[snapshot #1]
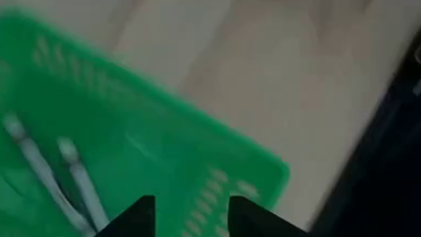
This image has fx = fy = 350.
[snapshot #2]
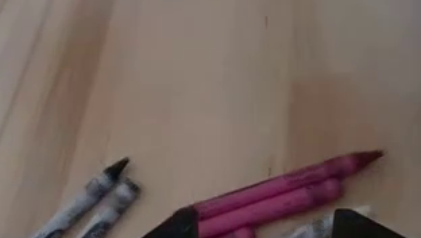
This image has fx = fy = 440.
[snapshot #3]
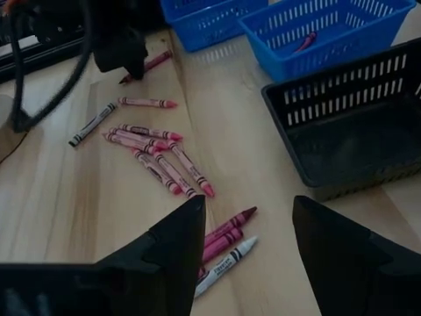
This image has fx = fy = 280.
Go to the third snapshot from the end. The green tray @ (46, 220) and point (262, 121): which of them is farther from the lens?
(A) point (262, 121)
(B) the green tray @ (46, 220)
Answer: (A)
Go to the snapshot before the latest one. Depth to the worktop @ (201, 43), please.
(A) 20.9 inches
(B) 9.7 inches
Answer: (B)
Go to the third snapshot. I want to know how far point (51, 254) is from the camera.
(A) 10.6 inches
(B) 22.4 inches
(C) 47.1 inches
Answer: (A)
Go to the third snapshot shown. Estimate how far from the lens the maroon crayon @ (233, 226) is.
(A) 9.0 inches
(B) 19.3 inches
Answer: (A)
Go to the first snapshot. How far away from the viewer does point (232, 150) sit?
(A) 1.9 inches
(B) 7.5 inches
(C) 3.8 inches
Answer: (B)
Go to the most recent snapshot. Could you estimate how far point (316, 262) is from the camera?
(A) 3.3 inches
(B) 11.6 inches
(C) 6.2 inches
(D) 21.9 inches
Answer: (A)
